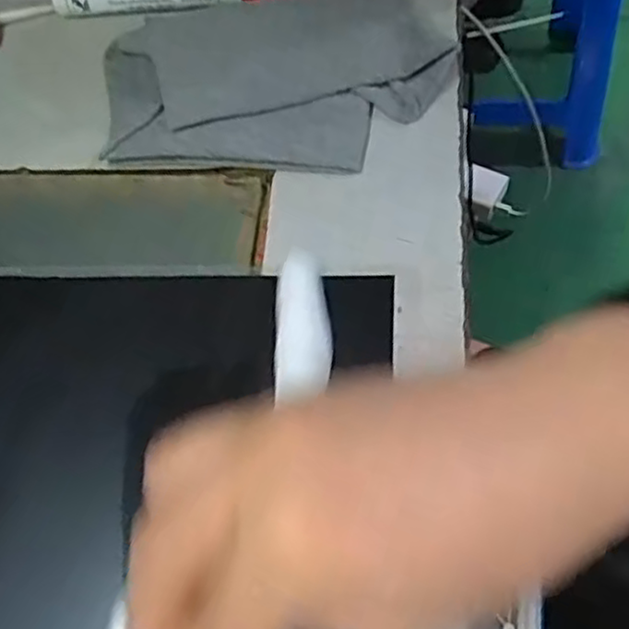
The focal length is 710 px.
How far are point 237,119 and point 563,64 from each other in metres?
1.102

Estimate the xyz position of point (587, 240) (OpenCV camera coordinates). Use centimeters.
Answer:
(46.7, -12.7, 121.4)

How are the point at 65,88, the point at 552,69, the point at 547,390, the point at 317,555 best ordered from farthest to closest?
the point at 552,69, the point at 65,88, the point at 547,390, the point at 317,555

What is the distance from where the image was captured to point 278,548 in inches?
6.42

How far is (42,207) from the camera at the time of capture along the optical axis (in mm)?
314

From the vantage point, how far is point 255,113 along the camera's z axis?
0.316 m

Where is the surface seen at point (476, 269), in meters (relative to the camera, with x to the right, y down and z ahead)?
(0.272, -0.075, 1.197)

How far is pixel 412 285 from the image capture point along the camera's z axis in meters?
0.275

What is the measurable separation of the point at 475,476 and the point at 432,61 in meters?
0.206

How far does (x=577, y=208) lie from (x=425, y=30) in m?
0.997

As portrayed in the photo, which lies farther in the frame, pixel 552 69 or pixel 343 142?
pixel 552 69

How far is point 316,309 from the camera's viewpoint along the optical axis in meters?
0.270

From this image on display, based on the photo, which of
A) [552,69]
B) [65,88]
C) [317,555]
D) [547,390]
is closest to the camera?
[317,555]

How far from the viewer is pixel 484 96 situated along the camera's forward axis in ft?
4.023

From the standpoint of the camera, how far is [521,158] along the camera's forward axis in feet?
4.530

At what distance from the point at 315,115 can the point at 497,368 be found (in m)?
0.157

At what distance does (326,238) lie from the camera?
289 millimetres

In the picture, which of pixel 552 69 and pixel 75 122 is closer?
pixel 75 122

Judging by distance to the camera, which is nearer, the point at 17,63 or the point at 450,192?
the point at 450,192

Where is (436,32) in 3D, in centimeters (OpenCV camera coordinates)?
(5.6, -13.0, 32.7)

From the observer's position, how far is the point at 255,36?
0.336 metres

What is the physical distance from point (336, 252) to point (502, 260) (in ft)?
3.145

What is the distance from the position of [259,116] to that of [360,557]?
21.0 centimetres
